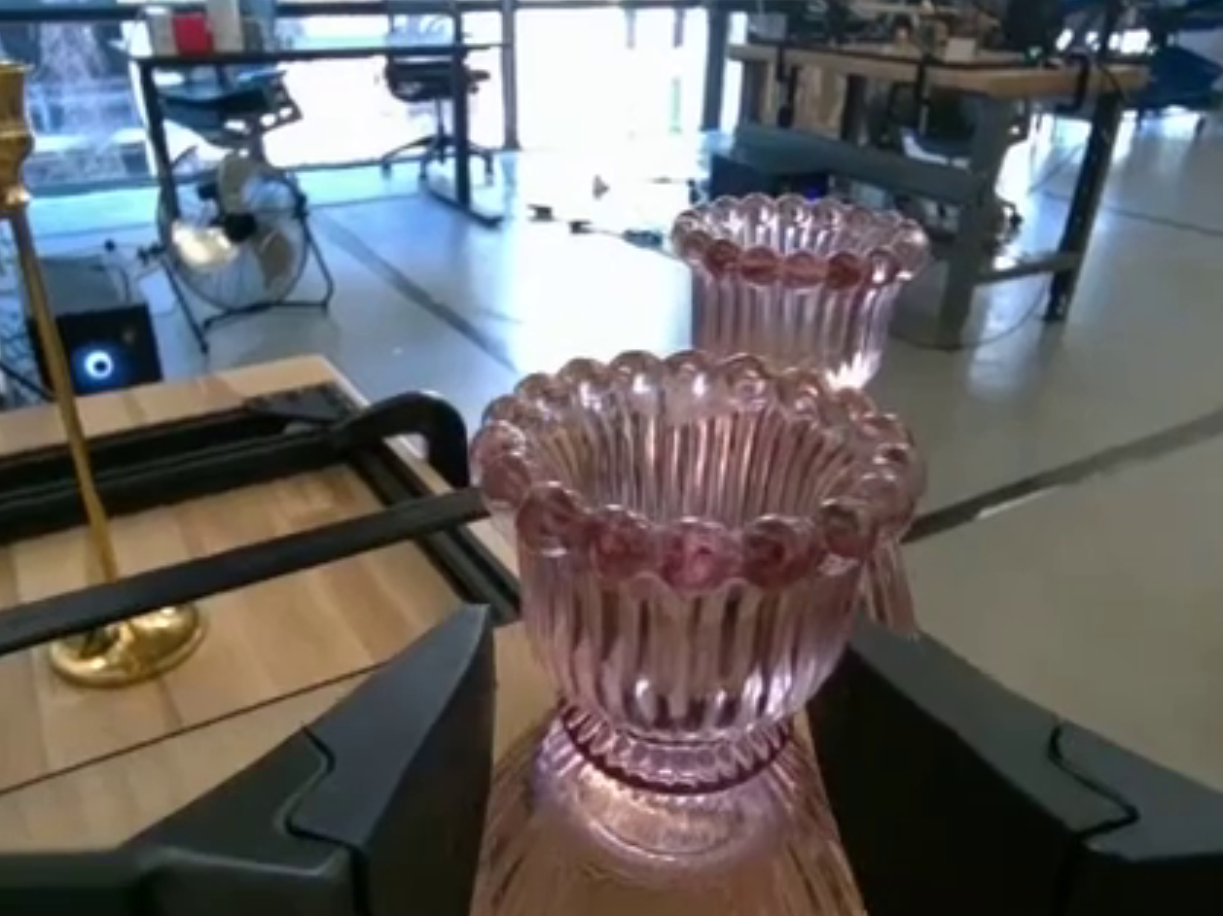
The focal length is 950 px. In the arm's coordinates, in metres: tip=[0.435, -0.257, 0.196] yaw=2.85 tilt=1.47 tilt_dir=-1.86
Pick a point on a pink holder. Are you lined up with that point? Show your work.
Pink holder: at (690, 605)
Spot straight below the gripper: (670, 651)
Offset right in the picture: about 0.000 m
Offset up in the picture: about -0.021 m, after correcting for the viewing angle (in raw pixels, the point is above the landing spot)
Picture right, in the arm's axes = (cos(yaw), sin(yaw)) = (cos(2.85), sin(2.85)) = (-0.958, 0.287)
Picture up, in the arm's axes = (-sin(yaw), cos(yaw)) = (-0.287, -0.958)
Move = offset right * picture right + offset up * picture up = 0.000 * (-0.958, 0.287) + (-0.021) * (-0.287, -0.958) = (0.006, 0.020) m
New position = tip + move = (0.435, -0.257) + (0.006, 0.020) = (0.441, -0.237) m
Distance to move = sqrt(0.006^2 + 0.020^2) = 0.021 m
Lined up (within 0.02 m)? 0.021 >= 0.02, so no
